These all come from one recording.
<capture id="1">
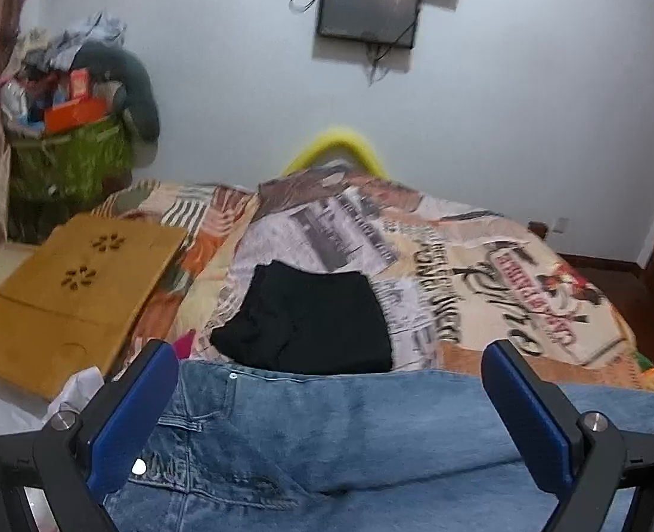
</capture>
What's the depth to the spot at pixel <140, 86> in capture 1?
1.26 m
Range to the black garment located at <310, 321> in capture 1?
0.54 m
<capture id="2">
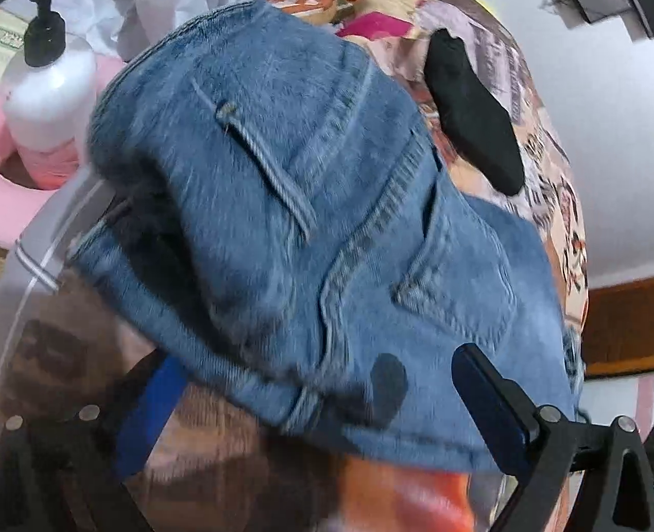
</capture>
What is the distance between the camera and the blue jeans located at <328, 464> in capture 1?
0.31 m
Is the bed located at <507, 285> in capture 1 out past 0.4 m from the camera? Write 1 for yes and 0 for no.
1
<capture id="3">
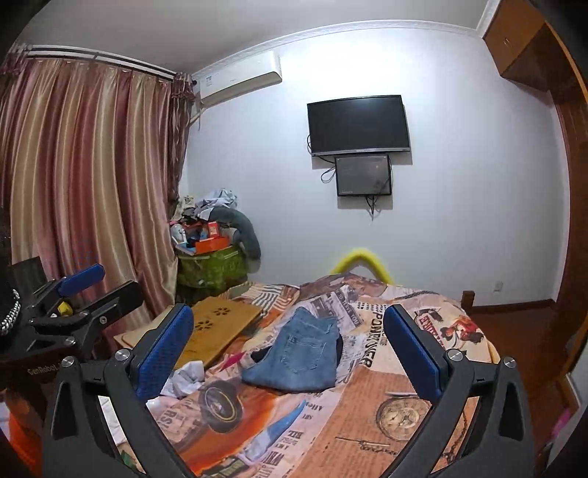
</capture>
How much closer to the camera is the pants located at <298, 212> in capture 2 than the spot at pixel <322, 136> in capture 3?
1.41 m
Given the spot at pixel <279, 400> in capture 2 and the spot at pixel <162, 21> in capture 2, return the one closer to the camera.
the spot at pixel <279, 400> in capture 2
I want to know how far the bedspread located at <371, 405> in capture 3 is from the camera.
0.37 m
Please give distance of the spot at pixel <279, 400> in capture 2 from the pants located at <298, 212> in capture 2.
0.06 m
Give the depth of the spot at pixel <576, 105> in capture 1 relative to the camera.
1.36 m
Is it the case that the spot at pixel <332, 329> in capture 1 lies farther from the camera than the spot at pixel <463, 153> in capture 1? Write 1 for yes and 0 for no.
0
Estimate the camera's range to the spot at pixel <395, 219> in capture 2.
0.13 m
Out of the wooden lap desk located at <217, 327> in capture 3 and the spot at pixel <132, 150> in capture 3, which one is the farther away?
the spot at pixel <132, 150> in capture 3
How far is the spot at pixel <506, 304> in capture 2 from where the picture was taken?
0.21 m
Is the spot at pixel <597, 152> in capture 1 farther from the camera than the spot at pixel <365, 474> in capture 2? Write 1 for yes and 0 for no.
1
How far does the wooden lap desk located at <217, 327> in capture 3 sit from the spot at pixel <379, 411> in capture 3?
0.69 m
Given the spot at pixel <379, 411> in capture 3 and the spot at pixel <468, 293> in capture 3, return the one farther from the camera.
the spot at pixel <468, 293> in capture 3
